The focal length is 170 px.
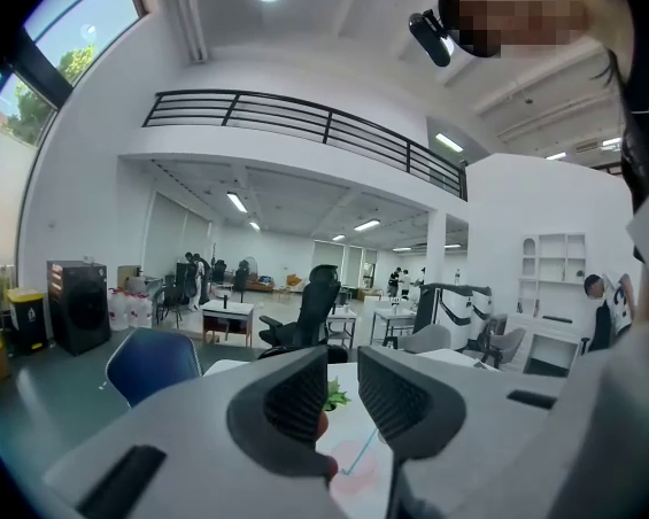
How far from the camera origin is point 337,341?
2.437 metres

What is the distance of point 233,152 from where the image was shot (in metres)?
1.847

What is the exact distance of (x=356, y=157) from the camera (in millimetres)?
2168

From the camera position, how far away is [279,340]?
134.5cm

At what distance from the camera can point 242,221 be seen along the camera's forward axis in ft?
17.585

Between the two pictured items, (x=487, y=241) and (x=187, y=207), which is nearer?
(x=487, y=241)

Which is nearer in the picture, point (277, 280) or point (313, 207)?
point (313, 207)

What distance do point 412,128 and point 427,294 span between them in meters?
3.239

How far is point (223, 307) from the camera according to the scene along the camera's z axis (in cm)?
192.0

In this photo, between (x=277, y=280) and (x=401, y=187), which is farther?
(x=277, y=280)

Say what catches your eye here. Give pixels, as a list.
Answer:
- cup (357, 474)

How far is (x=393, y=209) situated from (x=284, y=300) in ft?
13.203

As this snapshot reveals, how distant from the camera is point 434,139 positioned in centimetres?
358.9

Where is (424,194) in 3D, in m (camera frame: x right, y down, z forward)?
(1.591, -1.065, 2.436)

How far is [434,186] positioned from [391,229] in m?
2.097

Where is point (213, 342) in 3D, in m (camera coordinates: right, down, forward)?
(-1.491, 1.083, 1.971)

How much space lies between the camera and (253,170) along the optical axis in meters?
2.578

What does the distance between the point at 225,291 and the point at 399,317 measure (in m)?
4.868
